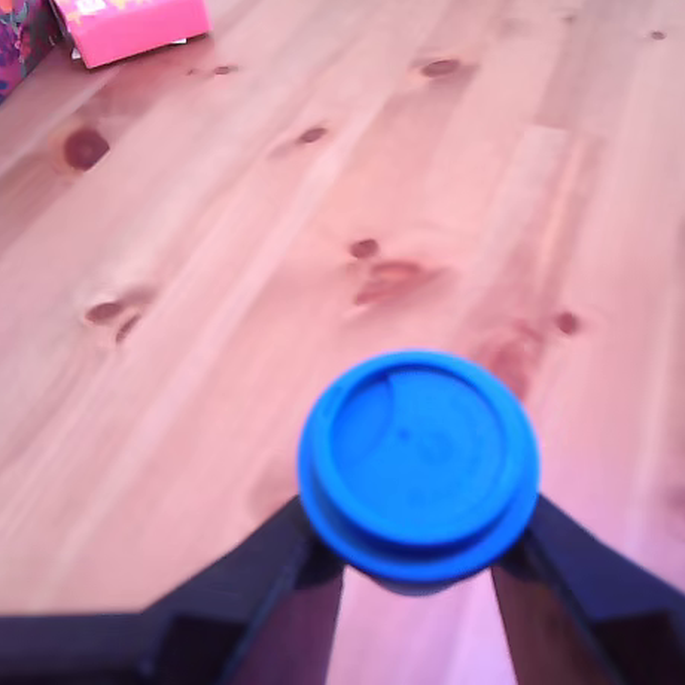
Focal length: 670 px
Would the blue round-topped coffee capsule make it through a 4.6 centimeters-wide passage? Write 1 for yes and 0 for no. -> 1
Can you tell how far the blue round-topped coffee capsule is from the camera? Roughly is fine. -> 10 centimeters
